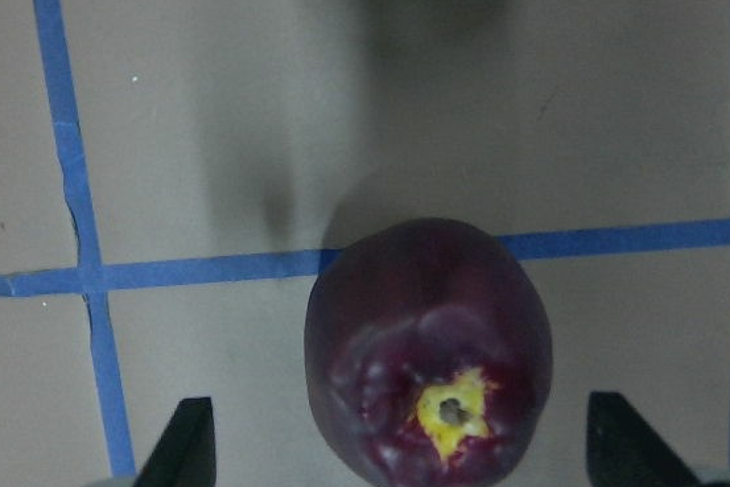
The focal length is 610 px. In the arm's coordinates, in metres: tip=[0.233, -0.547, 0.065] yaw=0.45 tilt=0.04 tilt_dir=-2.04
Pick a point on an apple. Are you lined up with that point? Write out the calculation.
Apple: pixel (429, 331)
Spot straight below the gripper: (396, 408)
Offset right in the picture ≈ 0.008 m
Offset up in the picture ≈ 0.023 m
Picture right, in the arm's axes = (cos(yaw), sin(yaw)) = (cos(0.45), sin(0.45)) = (0.900, 0.435)
Picture up, in the arm's axes = (-sin(yaw), cos(yaw)) = (-0.435, 0.900)
Move = offset right * picture right + offset up * picture up = 0.008 * (0.900, 0.435) + 0.023 * (-0.435, 0.900) = (-0.003, 0.024) m
Target = tip + move = (0.233, -0.547) + (-0.003, 0.024) = (0.230, -0.523) m
Length of the move = sqrt((-0.003)^2 + 0.024^2) = 0.024 m
Lined up (within 0.02 m)? 0.024 >= 0.02, so no
